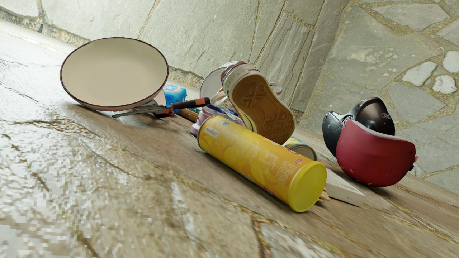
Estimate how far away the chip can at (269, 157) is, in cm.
49.7
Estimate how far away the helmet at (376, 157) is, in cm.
92.8
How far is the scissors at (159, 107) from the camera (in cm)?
64.0
